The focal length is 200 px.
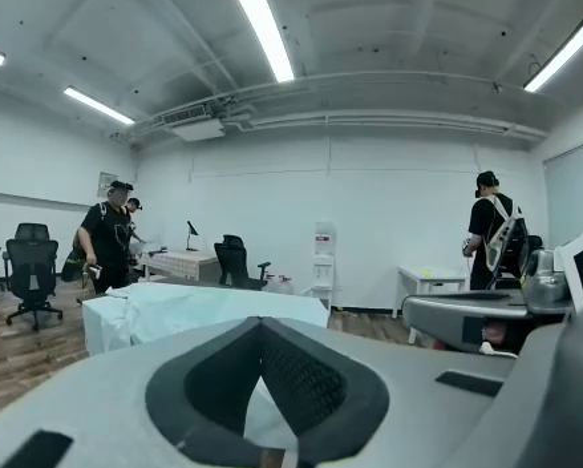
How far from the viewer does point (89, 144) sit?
2.50 metres

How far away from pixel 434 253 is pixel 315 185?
204.5 cm

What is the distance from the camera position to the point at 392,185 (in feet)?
9.31

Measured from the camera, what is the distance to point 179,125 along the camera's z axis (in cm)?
273.7

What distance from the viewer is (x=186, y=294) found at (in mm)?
1066

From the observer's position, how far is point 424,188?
9.010 ft

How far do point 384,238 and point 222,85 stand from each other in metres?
3.43

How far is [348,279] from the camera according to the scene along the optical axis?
9.654 feet

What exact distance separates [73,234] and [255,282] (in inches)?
145.86

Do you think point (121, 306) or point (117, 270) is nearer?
point (121, 306)

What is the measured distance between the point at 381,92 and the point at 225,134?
280.9cm

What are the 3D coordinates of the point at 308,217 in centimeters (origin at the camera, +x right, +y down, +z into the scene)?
(26.5, -25.0, 305.2)

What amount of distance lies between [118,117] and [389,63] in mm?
4242

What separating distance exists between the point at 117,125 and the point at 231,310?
4411 millimetres

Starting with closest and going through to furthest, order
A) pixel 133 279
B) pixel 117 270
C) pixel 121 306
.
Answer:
1. pixel 121 306
2. pixel 117 270
3. pixel 133 279

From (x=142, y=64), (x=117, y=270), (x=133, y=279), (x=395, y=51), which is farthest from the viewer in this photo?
(x=133, y=279)

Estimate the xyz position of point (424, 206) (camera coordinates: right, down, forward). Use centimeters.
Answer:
(196.4, -36.8, 274.9)

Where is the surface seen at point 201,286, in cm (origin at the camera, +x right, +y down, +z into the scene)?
(-61.0, 37.2, 127.1)

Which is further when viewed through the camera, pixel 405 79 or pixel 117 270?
pixel 405 79

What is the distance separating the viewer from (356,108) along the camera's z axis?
277.9 centimetres

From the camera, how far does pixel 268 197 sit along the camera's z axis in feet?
10.42

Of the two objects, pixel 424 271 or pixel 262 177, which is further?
pixel 262 177

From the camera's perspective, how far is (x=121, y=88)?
6.653 feet
